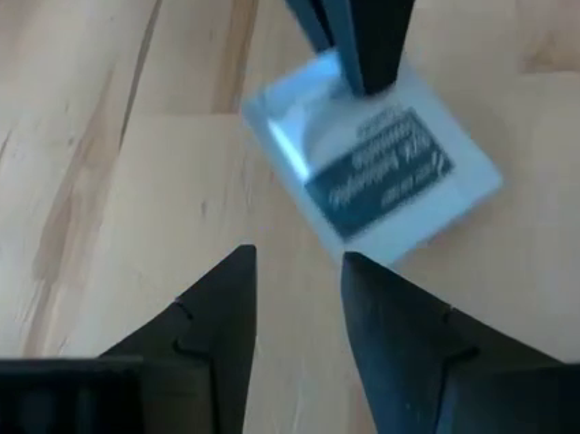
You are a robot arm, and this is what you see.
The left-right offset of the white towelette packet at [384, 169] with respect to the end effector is 24 mm right.
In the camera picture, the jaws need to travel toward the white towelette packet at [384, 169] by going up.
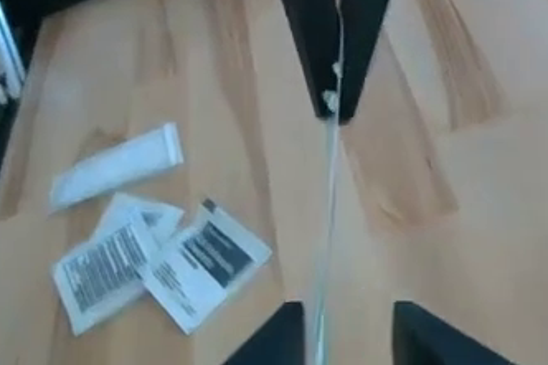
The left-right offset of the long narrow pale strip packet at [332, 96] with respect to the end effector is 4 mm left.
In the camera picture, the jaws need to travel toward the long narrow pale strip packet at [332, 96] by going up.
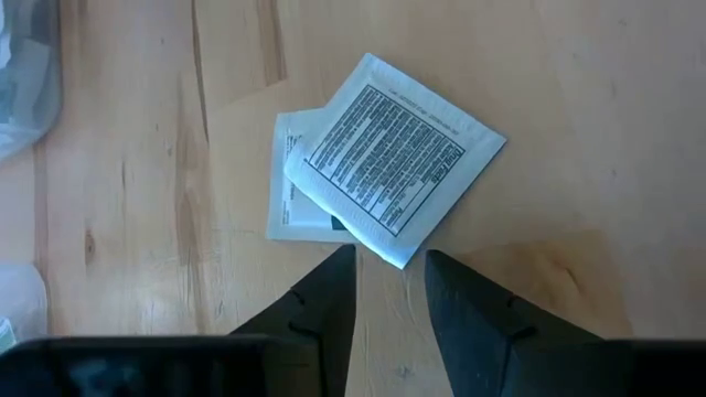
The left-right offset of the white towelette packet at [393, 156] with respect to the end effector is 2 mm right.
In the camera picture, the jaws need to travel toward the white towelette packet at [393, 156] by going up.
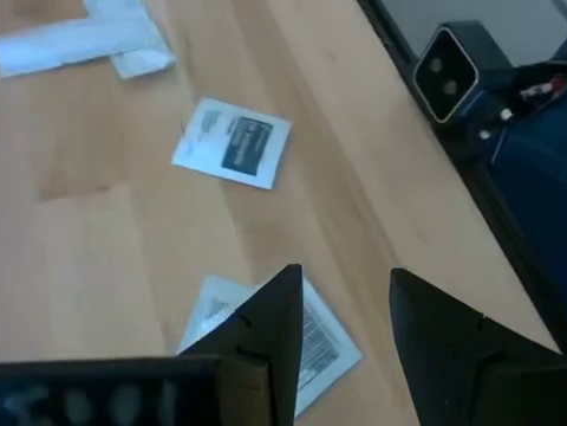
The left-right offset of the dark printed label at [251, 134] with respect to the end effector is 49 mm left.
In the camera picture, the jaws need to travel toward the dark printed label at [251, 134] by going up.
